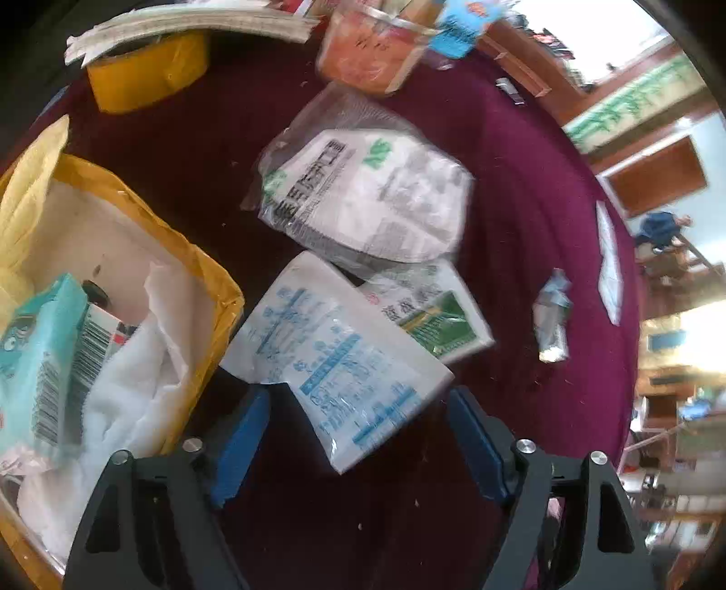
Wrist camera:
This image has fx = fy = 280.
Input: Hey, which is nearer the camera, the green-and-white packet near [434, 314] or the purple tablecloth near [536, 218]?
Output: green-and-white packet
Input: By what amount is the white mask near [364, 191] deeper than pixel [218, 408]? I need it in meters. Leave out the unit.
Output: 0.044
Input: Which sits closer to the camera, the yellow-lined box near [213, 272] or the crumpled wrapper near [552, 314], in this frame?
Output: yellow-lined box
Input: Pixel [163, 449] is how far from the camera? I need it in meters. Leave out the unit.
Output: 0.074
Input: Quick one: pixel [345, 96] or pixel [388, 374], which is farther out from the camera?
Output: pixel [345, 96]
